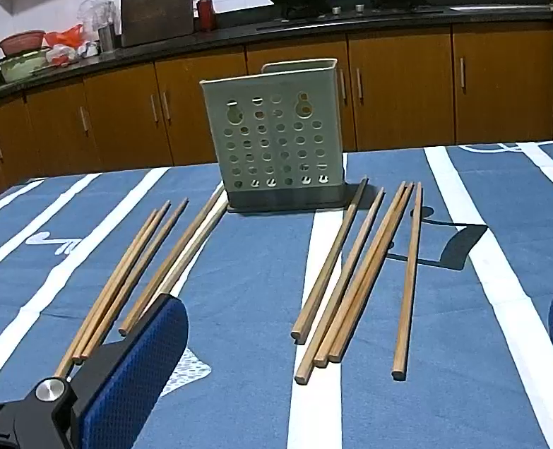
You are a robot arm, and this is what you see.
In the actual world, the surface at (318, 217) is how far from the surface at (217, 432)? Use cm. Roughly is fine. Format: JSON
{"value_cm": 25}
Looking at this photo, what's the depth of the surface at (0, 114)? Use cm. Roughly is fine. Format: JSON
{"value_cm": 167}
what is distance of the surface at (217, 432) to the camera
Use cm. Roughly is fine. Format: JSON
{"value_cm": 23}
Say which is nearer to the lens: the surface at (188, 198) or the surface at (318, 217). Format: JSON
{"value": "surface at (318, 217)"}
